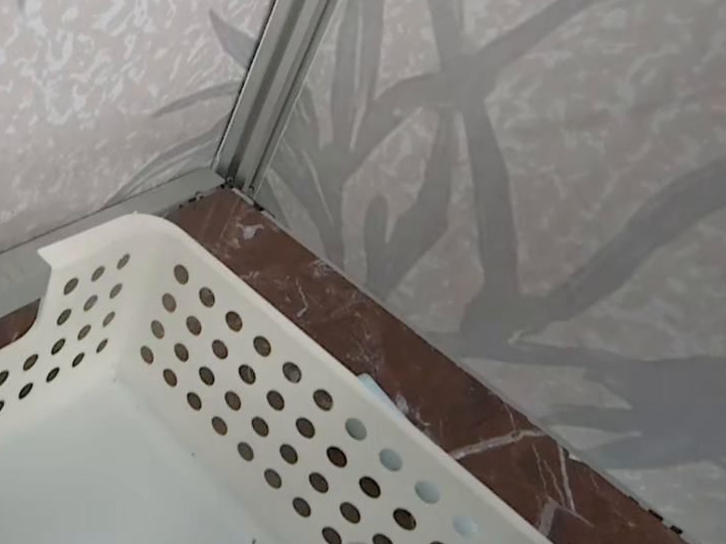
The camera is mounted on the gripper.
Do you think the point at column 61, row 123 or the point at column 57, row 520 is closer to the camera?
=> the point at column 57, row 520
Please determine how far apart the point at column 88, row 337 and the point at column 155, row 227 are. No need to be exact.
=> approximately 5 cm
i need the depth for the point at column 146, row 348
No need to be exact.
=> approximately 30 cm
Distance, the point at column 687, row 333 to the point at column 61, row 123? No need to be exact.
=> approximately 39 cm
